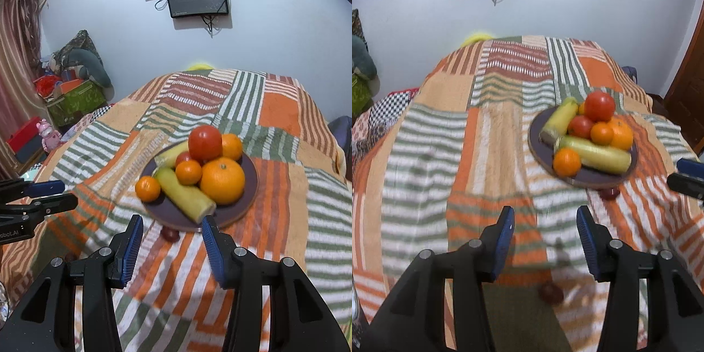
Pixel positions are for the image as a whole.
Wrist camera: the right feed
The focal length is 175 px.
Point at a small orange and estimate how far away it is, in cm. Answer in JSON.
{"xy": [567, 162], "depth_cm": 21.9}
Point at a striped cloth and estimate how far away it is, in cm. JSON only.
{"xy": [432, 159], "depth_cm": 22.5}
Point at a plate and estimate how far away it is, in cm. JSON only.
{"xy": [536, 142], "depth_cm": 26.8}
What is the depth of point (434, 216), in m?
0.177
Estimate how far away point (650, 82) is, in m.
1.633
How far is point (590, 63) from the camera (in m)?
0.489
